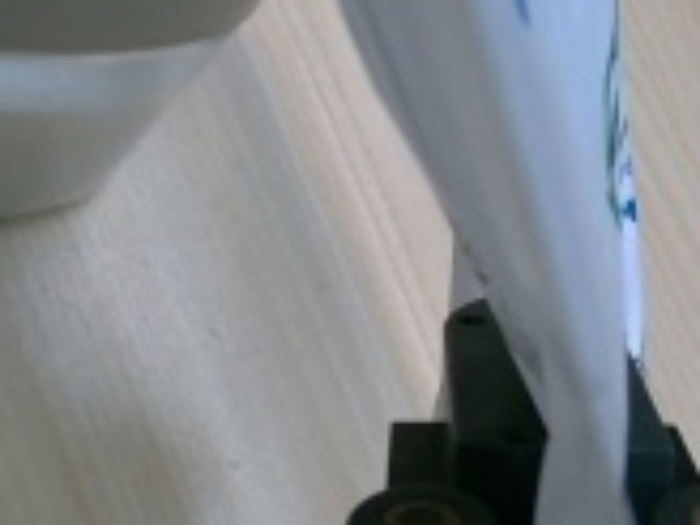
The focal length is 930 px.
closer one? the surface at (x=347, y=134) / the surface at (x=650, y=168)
The surface at (x=347, y=134)
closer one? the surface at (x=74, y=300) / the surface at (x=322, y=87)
The surface at (x=74, y=300)
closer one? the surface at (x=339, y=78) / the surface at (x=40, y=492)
The surface at (x=40, y=492)
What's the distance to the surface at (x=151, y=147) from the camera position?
207mm
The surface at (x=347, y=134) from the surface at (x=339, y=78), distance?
16mm
